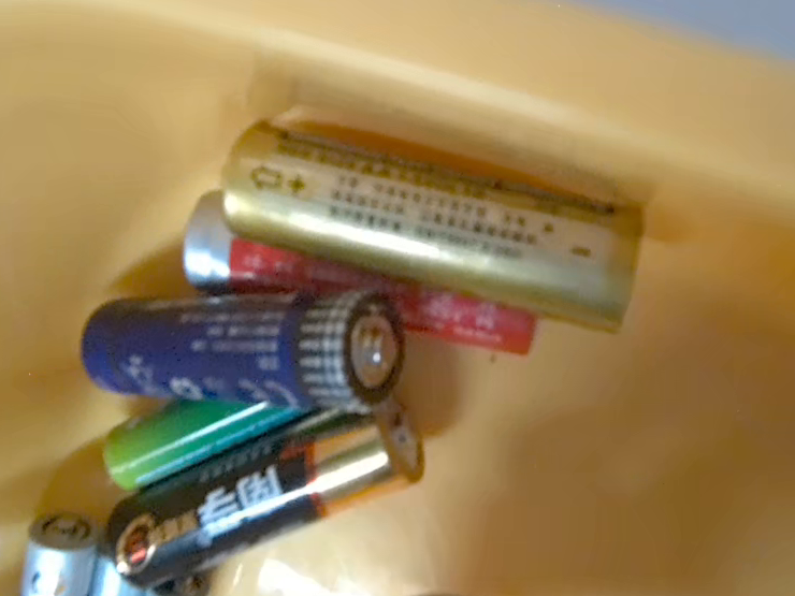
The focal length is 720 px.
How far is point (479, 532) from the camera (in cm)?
10.8
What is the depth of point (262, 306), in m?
0.091
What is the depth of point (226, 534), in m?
0.104
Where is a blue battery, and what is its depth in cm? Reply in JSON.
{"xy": [299, 350], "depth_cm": 8.8}
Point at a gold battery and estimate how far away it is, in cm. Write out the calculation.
Location: (514, 243)
Endpoints: (223, 178), (634, 271)
Apparent size = √((634 − 223)² + (271 − 178)²) = 421 px
Actual size ≈ 4.9 cm
Depth = focal length × actual size / apparent size = 720 × 4.9 / 421 = 8.4 cm
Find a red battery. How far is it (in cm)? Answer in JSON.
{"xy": [227, 261], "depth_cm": 9.4}
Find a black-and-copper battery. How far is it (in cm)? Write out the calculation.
Location: (342, 458)
Endpoints: (115, 552), (413, 427)
Apparent size = √((413 − 115)² + (552 − 427)²) = 323 px
Actual size ≈ 4.8 cm
Depth = focal length × actual size / apparent size = 720 × 4.8 / 323 = 10.7 cm
